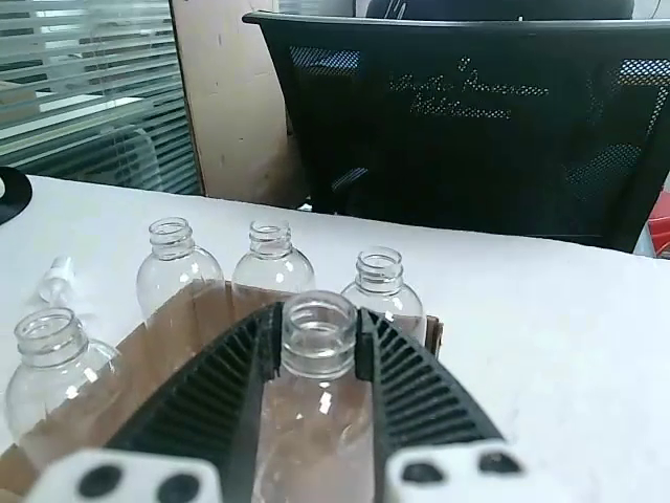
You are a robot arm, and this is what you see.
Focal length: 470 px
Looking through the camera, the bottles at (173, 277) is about 9.9 in away.
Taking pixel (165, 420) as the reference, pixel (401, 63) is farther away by 19.1 in.
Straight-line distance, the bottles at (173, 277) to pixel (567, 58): 18.4 in.
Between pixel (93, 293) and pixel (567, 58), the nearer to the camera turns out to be pixel (93, 293).
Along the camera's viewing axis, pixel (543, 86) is 21.3 in out.
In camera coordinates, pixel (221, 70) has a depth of 55.1 in.
